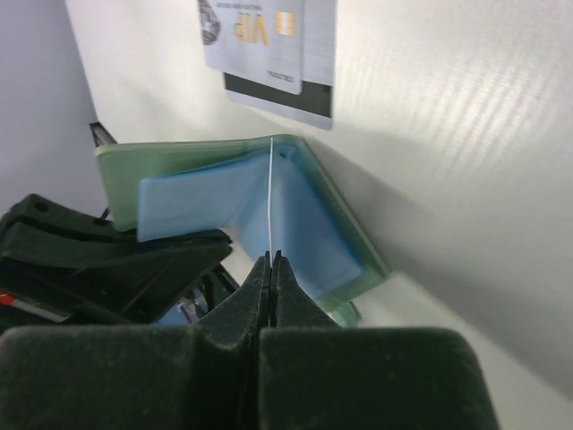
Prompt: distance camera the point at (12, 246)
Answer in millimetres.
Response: 177 mm

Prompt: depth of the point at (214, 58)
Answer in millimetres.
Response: 198 mm

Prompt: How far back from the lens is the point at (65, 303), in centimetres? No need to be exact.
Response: 20 cm

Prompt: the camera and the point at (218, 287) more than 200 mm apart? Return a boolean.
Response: true

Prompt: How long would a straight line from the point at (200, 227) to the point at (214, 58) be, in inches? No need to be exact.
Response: 4 in

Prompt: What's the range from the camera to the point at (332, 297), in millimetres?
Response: 175 mm

